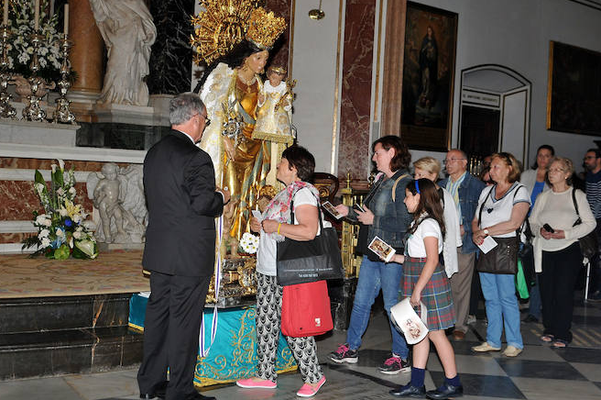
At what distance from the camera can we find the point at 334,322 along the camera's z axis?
7303 mm

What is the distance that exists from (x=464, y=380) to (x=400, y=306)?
1243 millimetres

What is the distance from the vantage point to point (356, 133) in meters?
11.4

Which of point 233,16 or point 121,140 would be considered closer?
point 233,16

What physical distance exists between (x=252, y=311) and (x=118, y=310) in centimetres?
116

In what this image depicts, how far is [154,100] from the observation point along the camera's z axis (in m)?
10.4

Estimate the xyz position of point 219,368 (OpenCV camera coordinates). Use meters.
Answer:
(-0.59, 1.22, 5.17)

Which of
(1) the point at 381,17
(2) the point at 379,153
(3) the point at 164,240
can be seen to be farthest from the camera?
(1) the point at 381,17

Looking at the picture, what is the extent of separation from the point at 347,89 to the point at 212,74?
240 inches

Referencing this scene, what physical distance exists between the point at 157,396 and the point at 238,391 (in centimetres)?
59

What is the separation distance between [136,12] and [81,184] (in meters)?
2.88

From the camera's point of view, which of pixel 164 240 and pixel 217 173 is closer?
pixel 164 240

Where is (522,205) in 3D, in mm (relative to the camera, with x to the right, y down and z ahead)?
(1955, 43, 6306)

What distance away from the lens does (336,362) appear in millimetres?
5898

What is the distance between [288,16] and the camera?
11386mm

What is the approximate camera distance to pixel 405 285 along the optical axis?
491cm

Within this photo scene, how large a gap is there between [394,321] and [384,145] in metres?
1.35

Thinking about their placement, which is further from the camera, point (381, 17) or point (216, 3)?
point (381, 17)

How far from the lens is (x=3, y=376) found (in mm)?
4906

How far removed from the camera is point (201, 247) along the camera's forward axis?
4.46 metres

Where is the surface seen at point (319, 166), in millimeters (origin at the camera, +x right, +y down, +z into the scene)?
(302, -540, 11474)

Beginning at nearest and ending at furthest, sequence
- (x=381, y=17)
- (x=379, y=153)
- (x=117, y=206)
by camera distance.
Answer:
(x=379, y=153) → (x=117, y=206) → (x=381, y=17)

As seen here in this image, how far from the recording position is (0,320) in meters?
5.19
